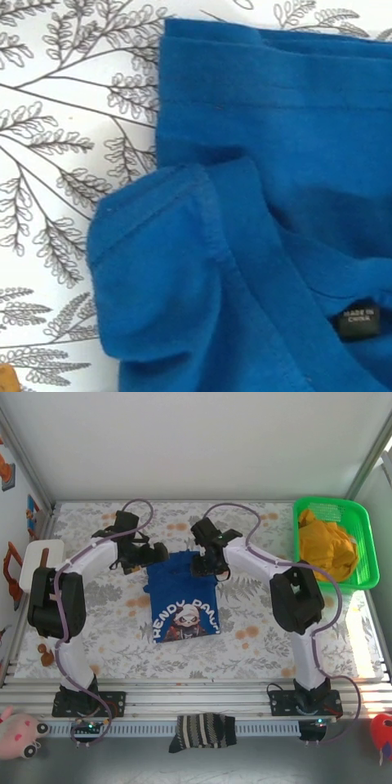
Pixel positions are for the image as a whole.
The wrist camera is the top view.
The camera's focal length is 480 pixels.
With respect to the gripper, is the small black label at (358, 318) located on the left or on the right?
right
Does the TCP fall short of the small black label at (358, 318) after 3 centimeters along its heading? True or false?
True
